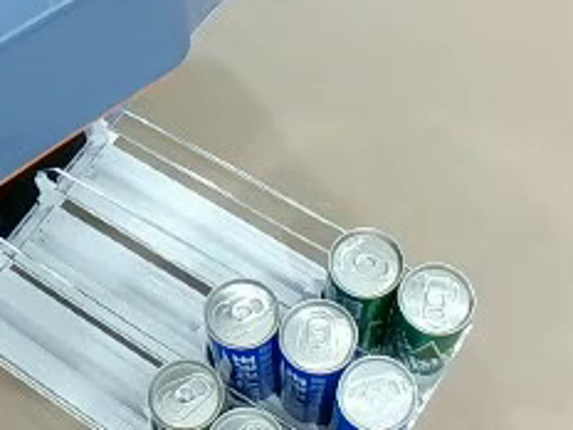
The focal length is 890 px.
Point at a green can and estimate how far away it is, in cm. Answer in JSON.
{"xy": [435, 307], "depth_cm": 57.5}
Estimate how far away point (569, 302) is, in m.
0.717
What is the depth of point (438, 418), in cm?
68.9
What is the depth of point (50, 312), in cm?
74.1
